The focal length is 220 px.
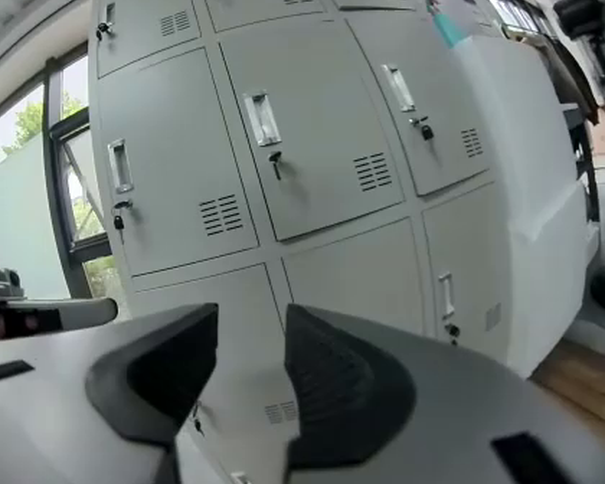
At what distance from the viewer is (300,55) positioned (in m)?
0.337

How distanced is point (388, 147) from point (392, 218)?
0.134 metres

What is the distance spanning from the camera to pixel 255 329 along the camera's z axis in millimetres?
396

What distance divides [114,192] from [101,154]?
8.9 cm

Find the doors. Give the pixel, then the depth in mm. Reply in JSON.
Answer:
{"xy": [284, 133], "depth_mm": 354}

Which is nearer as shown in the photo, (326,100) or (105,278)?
(326,100)

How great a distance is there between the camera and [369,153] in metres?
0.389

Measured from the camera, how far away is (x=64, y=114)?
75.9 centimetres

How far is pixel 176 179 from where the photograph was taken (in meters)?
0.330

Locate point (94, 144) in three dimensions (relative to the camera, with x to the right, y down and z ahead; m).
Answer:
(-0.416, -0.185, 0.282)

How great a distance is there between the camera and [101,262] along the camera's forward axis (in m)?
0.968

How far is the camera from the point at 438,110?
40.8 cm

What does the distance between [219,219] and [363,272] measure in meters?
0.279

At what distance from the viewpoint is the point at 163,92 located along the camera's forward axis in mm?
297

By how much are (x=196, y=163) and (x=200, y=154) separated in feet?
0.058

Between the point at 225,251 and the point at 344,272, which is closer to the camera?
the point at 225,251

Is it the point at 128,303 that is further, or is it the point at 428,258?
the point at 428,258

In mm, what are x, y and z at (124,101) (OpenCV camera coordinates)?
(-348, -276, 281)
